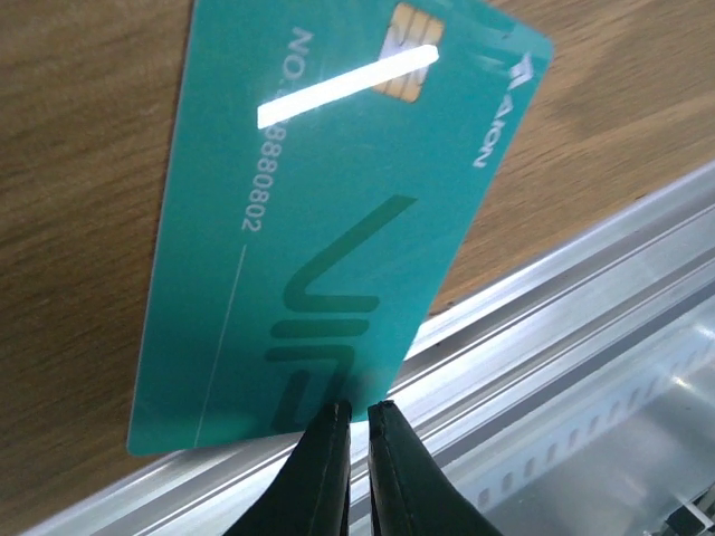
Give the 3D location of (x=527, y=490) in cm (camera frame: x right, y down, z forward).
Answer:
(7.6, 9.6, 19.1)

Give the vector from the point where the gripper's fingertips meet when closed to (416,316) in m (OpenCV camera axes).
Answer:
(0.012, -0.025, -0.004)

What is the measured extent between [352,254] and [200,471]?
2.23 inches

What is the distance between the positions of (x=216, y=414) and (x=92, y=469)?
0.074ft

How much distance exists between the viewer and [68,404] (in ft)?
0.219

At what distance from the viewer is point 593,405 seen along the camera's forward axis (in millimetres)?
172

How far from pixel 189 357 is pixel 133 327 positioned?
11mm

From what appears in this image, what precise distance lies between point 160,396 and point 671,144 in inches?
4.74

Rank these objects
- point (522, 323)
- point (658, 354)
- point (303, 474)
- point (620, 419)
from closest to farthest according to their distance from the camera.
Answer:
point (303, 474) → point (522, 323) → point (658, 354) → point (620, 419)

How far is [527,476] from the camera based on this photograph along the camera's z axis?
0.598ft

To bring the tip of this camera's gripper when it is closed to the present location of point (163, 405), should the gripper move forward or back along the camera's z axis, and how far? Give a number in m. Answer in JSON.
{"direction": "back", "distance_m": 0.021}

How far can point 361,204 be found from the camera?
0.069 m

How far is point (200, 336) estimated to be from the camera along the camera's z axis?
0.229ft

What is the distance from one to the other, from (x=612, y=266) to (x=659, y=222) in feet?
0.056

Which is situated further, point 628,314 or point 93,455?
point 628,314

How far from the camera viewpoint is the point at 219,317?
6.9 cm

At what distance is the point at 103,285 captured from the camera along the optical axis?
59 mm

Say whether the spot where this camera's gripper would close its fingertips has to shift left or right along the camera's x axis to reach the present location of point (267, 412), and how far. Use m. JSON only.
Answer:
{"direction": "left", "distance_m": 0.018}

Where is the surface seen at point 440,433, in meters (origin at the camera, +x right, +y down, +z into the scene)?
(0.025, 0.047, 0.129)

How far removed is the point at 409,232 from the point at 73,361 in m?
0.056

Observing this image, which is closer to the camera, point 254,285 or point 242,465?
point 254,285

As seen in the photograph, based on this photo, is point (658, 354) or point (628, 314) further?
point (658, 354)

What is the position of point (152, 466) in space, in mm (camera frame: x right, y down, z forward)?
(-39, 37, 83)

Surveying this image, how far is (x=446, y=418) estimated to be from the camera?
12.5cm

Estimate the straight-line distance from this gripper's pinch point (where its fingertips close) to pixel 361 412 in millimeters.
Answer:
8

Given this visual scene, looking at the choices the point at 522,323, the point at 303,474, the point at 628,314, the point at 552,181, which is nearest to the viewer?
the point at 303,474

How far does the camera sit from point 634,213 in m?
0.110
